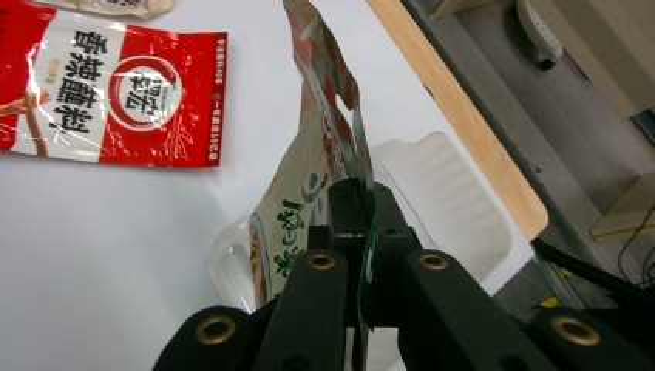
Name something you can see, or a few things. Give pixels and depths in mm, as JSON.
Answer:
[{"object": "tray", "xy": [456, 209], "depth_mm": 334}]

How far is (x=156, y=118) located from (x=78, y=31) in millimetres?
110

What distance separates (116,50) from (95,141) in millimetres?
100

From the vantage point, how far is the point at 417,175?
35.5 centimetres

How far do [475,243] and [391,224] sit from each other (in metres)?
0.28

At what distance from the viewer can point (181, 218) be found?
295mm

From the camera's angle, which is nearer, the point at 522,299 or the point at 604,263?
the point at 522,299

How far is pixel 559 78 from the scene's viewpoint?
5.462ft

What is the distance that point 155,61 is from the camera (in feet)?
1.10

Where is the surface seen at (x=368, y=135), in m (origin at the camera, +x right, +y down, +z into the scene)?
(0.049, -0.058, 0.395)

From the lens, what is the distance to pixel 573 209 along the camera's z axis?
1379 mm

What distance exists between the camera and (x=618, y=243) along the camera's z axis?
1378 mm

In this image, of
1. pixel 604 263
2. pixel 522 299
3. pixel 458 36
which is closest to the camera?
pixel 522 299

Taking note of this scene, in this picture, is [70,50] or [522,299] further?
[522,299]

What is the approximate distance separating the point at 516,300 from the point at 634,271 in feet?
1.95

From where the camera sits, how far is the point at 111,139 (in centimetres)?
29.5

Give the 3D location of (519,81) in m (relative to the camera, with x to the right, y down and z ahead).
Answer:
(0.899, -0.484, 1.554)

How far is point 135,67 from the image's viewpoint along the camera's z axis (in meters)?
0.33
